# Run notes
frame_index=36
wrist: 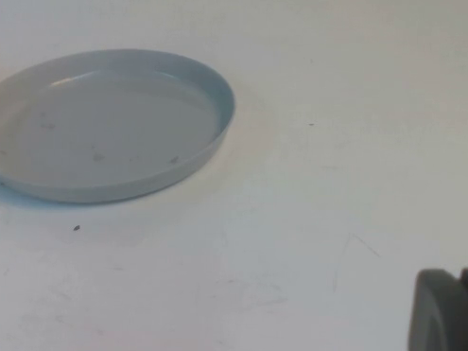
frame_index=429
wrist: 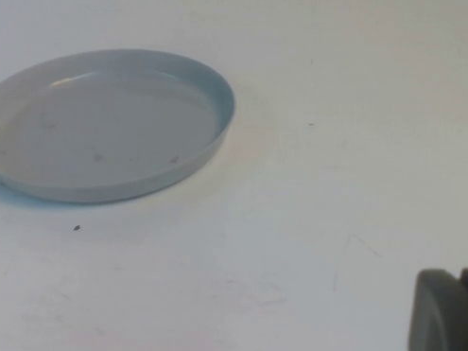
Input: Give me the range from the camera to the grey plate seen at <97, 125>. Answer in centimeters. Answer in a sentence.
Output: The depth is 43.5 centimeters.
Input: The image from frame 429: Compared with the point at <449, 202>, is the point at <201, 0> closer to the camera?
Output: nope
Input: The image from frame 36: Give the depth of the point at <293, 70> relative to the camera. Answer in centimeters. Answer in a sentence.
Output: The depth is 50.7 centimeters.
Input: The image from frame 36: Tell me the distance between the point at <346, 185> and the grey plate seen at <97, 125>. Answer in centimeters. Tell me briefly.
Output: Around 19.3 centimeters.
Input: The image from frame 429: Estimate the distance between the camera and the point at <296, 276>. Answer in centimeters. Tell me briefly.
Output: Somewhere near 31.2 centimeters.
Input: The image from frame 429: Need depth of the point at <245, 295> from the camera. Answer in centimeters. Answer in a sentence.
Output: The point at <245, 295> sits about 30.0 centimeters away.
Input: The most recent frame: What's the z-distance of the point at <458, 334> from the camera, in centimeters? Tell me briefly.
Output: Around 8.7 centimeters.
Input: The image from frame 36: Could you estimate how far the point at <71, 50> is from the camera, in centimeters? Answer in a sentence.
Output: That's 53.7 centimeters.
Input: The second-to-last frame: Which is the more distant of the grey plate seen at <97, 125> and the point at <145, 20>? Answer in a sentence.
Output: The more distant is the point at <145, 20>.
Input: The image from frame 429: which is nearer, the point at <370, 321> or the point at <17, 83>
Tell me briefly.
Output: Closer: the point at <370, 321>
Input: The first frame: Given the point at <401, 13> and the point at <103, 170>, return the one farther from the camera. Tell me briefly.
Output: Looks like the point at <401, 13>.
